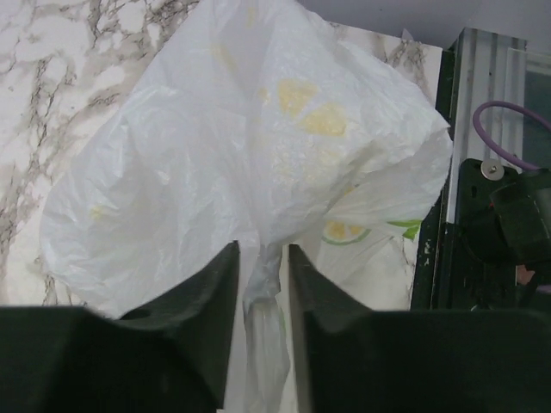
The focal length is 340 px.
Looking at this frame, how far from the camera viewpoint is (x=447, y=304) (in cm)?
37.1

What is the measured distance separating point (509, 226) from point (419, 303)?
130 millimetres

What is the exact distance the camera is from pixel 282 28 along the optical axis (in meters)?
0.15

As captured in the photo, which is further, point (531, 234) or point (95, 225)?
point (531, 234)

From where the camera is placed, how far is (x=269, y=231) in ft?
0.44

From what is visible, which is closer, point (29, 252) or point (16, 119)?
point (29, 252)

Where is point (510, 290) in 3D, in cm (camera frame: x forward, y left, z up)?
(37.5, -26.1, -9.0)

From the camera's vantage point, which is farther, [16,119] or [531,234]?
[16,119]

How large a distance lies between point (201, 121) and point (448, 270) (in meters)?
0.33

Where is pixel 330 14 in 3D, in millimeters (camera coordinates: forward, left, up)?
(490, -77, 288)

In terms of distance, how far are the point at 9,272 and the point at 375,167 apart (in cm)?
40.7

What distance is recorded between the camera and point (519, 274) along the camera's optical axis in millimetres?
381

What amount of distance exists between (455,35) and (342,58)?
1.467ft

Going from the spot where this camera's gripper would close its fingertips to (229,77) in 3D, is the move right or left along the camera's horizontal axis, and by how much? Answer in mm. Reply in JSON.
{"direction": "left", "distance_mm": 21}

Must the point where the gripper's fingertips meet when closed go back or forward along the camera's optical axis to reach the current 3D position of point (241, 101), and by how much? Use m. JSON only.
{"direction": "forward", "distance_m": 0.035}

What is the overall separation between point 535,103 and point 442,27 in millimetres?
166

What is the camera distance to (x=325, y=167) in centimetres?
13.5

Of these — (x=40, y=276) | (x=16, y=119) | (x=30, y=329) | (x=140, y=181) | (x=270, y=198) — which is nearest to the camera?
(x=30, y=329)

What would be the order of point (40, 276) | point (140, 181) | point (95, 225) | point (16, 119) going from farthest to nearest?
point (16, 119) > point (40, 276) > point (95, 225) > point (140, 181)

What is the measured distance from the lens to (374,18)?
1.598ft

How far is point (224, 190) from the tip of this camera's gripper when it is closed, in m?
0.04

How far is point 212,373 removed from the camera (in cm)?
8.7

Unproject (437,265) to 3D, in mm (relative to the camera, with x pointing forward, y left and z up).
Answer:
(388, -185, -64)

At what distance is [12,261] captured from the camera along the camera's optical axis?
0.36 metres

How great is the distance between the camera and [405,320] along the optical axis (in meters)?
0.03

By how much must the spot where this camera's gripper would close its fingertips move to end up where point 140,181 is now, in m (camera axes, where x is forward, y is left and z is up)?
(0.042, 0.072, 0.036)
